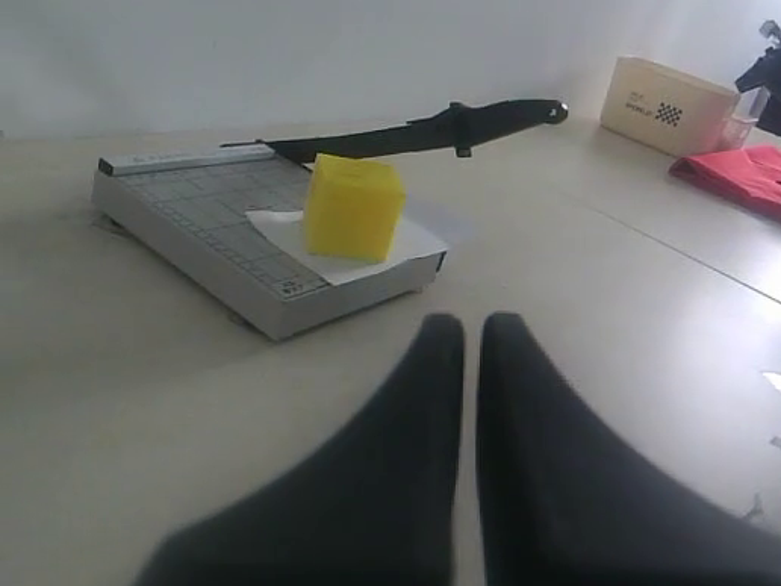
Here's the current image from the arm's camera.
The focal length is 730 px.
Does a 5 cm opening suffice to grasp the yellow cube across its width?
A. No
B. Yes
A
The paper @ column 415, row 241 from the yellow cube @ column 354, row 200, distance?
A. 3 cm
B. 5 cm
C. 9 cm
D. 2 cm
C
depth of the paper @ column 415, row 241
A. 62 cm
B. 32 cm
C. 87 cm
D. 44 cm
A
